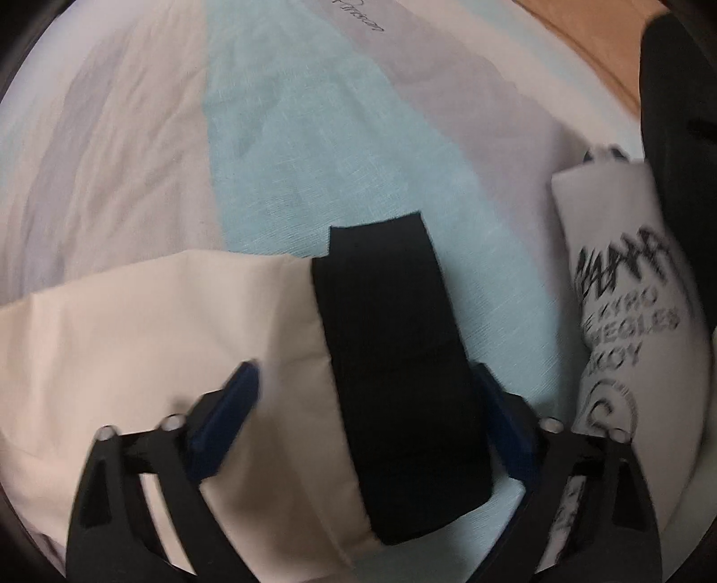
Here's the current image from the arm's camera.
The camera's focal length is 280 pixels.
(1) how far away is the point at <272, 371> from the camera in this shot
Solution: Approximately 0.102 m.
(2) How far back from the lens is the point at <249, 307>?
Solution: Approximately 0.107 m.
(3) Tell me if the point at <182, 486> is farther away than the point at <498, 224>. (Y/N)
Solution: N.
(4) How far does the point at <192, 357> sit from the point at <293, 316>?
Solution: Approximately 0.058 m.
